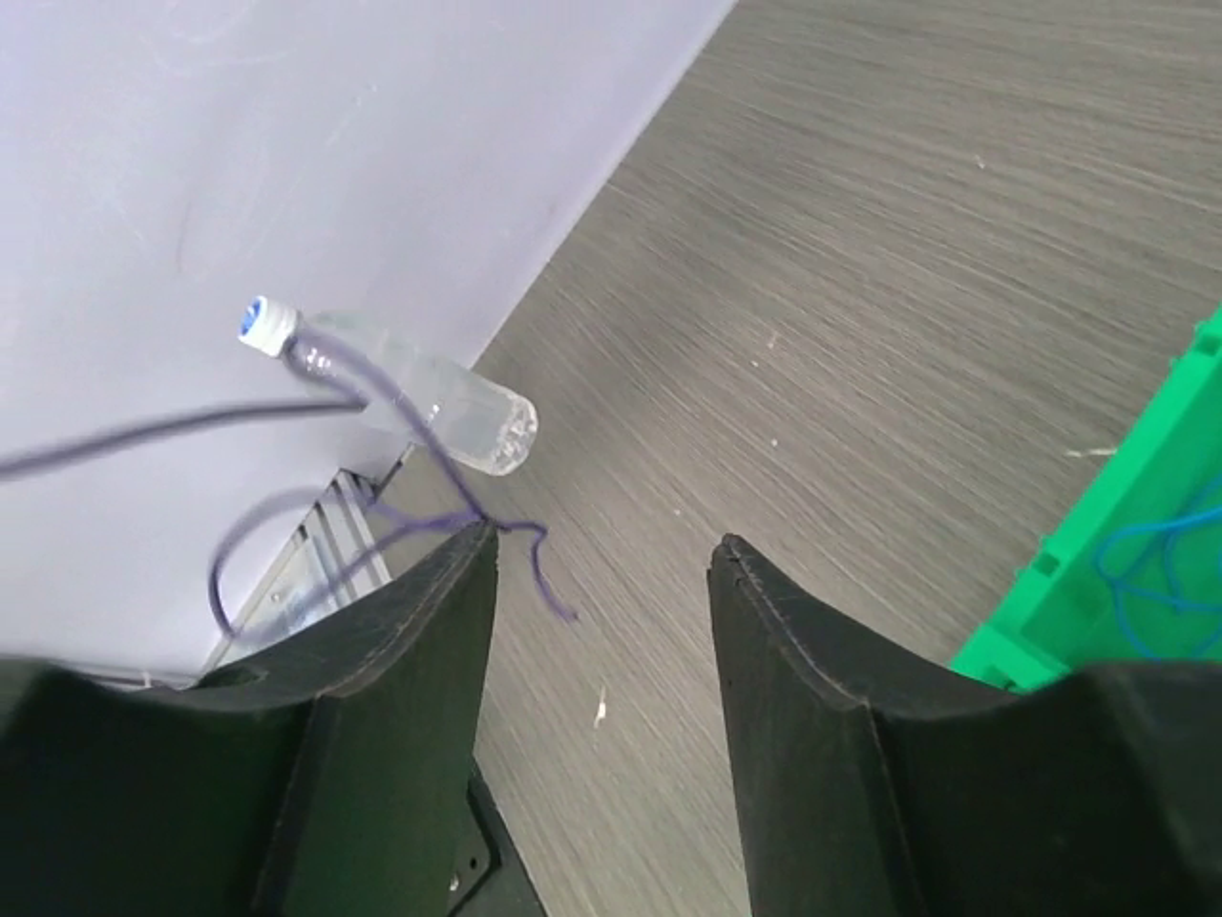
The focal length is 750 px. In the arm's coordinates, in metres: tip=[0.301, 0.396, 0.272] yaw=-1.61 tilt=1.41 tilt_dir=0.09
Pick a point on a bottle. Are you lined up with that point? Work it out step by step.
Bottle: at (485, 425)
Spot straight below the gripper: (963, 713)
Error right in the picture ≈ -0.271 m
Error up in the picture ≈ 0.217 m
Picture right, in the arm's axes = (cos(yaw), sin(yaw)) = (cos(-1.61), sin(-1.61)) = (-0.039, -0.999)
Picture up, in the arm's axes = (-sin(yaw), cos(yaw)) = (0.999, -0.039)
Move = error right × picture right + error up × picture up = -0.271 × (-0.039, -0.999) + 0.217 × (0.999, -0.039) = (0.227, 0.262) m
Target = tip + move = (0.301, 0.396) + (0.227, 0.262) = (0.528, 0.658) m
Distance to move = √(0.227² + 0.262²) = 0.347 m
Lined up (within 0.02 m)? 0.347 ≥ 0.02, so no
